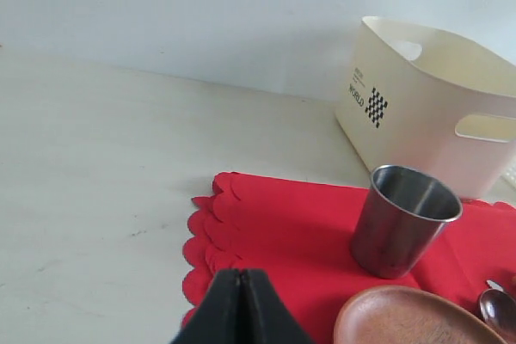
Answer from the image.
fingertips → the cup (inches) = 10
